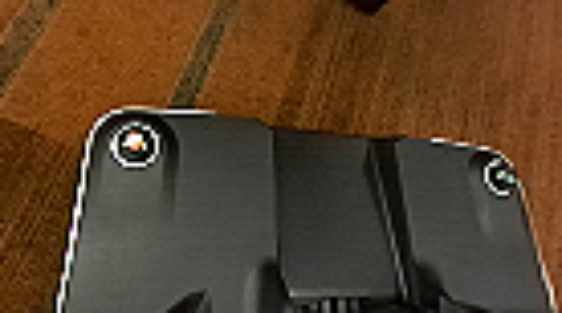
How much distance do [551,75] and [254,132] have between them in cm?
111.9

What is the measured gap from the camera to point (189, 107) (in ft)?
2.480

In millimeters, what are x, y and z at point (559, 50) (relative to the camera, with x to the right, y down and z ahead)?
(879, -336, 1203)

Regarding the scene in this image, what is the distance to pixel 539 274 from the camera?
57.4 cm

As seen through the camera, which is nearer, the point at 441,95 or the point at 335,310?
the point at 335,310

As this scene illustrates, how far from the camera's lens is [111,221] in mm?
403

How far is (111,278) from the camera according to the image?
0.390m

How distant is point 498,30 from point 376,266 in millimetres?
988

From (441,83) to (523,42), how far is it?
0.383 m

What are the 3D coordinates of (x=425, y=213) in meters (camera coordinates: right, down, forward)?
(0.204, 0.081, 0.534)

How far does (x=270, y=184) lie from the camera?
47.3 cm

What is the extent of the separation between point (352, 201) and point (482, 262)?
0.214 meters

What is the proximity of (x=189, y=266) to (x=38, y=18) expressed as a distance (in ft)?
1.992

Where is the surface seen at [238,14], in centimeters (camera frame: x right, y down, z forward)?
(-9.9, -33.0, 84.6)

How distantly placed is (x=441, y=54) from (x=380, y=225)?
718 mm

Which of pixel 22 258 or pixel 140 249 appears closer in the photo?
pixel 140 249

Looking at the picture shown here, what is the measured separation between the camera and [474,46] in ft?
3.570

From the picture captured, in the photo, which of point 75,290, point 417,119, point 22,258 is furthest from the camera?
point 417,119

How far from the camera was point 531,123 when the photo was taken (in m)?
1.086

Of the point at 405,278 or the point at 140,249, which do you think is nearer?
the point at 140,249

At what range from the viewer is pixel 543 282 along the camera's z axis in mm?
572

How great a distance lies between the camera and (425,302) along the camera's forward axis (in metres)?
0.492

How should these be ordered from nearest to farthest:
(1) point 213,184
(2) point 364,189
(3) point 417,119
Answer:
(1) point 213,184, (2) point 364,189, (3) point 417,119
